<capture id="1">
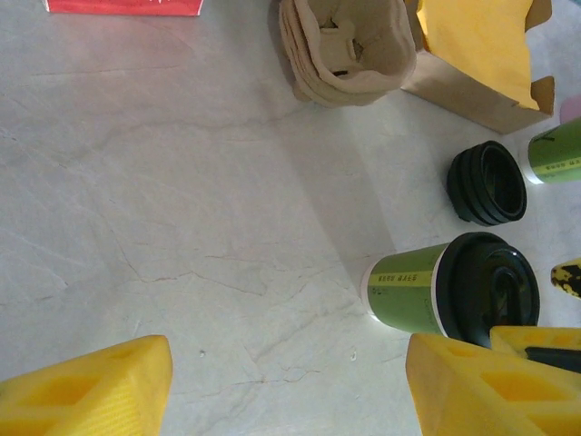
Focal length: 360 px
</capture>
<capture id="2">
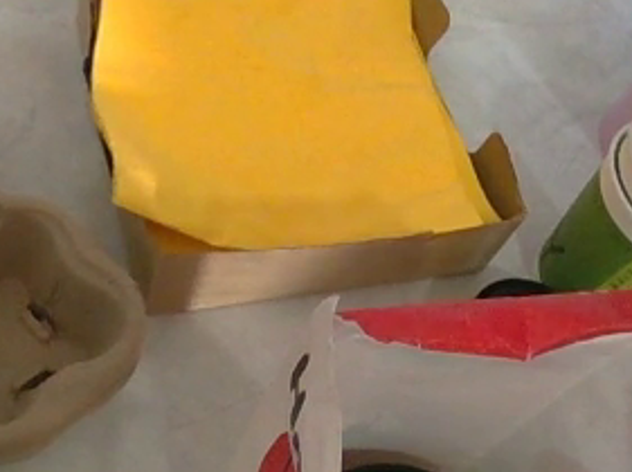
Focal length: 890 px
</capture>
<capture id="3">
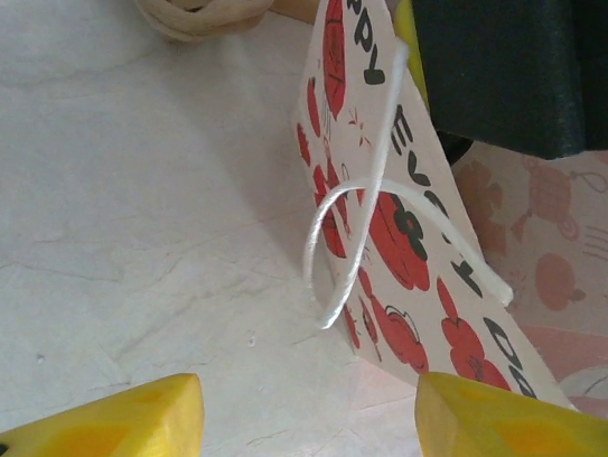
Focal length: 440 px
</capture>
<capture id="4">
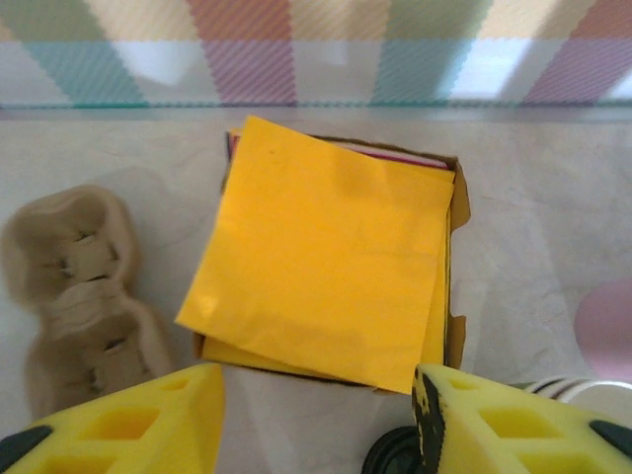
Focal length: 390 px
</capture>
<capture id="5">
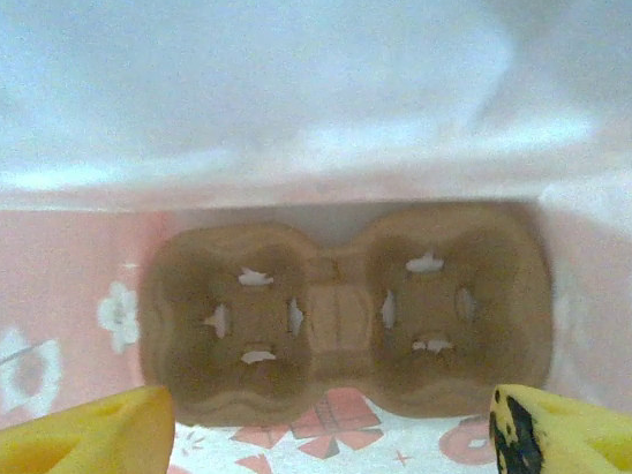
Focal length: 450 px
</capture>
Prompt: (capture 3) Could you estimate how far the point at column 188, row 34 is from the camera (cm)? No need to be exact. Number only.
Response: 30

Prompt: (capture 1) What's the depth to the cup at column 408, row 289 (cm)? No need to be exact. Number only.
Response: 26

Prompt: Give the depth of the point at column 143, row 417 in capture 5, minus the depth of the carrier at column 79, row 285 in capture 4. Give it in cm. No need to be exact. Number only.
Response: -23

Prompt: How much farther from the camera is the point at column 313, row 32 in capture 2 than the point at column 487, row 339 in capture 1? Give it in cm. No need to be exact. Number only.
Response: 31

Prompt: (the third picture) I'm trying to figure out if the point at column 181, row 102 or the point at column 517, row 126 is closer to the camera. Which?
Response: point at column 517, row 126

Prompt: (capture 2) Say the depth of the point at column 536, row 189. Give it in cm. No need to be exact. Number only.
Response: 58

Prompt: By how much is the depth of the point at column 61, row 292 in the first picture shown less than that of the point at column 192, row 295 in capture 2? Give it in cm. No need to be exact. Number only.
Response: 21

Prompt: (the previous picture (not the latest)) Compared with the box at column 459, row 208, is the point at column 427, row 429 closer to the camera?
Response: yes

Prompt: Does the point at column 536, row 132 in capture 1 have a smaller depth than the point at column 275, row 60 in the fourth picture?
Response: no

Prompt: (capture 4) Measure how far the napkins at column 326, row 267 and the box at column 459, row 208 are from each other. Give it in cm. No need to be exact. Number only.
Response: 13

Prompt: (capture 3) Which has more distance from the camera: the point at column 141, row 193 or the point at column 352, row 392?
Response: point at column 352, row 392

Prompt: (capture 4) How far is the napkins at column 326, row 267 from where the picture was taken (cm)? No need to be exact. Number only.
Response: 34

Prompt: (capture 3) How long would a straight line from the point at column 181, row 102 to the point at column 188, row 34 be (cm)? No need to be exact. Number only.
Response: 5

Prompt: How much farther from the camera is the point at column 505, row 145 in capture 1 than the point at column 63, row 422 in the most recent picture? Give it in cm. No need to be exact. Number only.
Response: 38

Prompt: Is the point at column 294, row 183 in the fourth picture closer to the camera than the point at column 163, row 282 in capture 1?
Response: no

